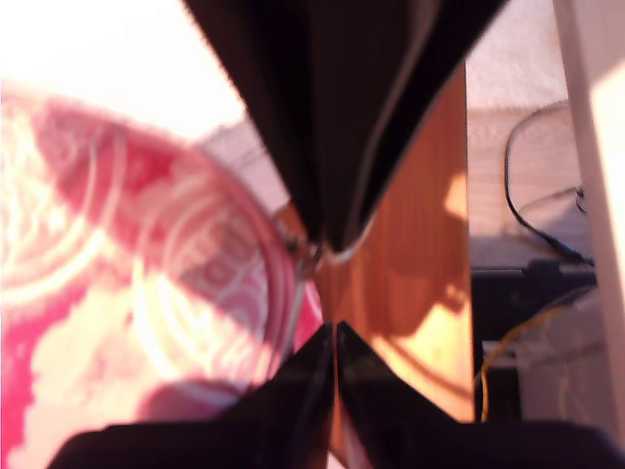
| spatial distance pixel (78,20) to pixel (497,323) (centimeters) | 78.5 |
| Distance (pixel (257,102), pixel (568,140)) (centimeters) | 110.9 |
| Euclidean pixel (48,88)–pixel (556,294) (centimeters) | 84.9 |
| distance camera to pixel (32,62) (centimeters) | 25.1 |
